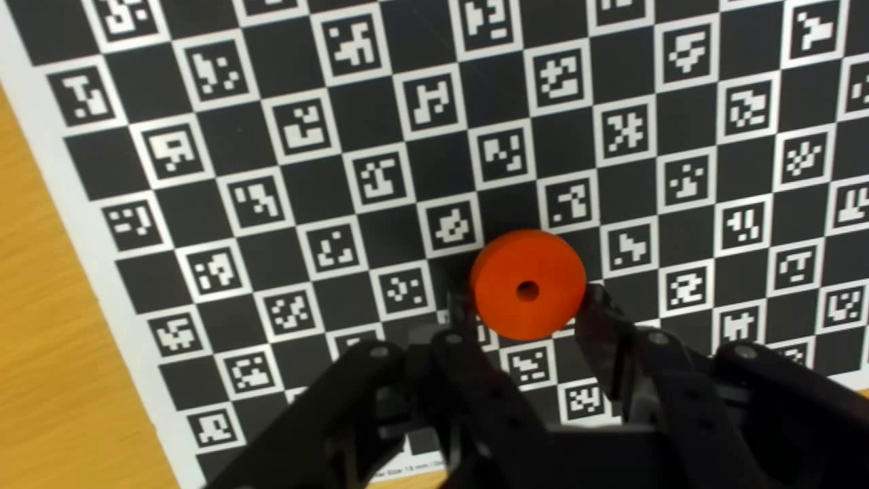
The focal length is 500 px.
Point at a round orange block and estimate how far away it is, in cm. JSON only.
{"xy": [529, 270], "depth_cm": 15.6}
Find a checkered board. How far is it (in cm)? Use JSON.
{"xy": [294, 147], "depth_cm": 15.4}
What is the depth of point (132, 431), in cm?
19.4
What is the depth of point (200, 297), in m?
0.168
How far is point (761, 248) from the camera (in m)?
0.176
